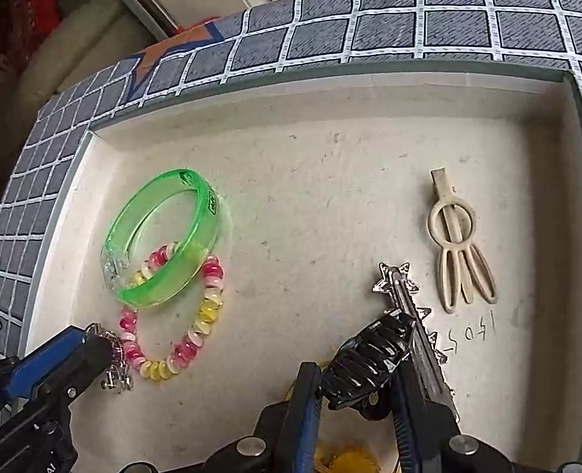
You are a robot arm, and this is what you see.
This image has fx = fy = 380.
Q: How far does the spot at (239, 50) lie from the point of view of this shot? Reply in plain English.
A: Along the camera's viewing axis, the spot at (239, 50) is 24.4 centimetres out.
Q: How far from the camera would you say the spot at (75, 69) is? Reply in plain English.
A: The spot at (75, 69) has a depth from the camera of 91.1 centimetres.
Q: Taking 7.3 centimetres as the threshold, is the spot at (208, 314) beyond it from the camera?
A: Yes.
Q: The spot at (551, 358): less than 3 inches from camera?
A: No.
